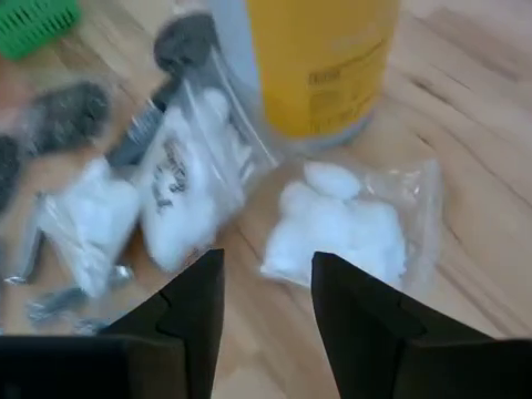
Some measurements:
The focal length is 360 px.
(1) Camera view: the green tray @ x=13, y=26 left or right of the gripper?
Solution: left
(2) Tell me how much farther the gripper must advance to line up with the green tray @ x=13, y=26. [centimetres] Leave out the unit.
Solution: 29.3
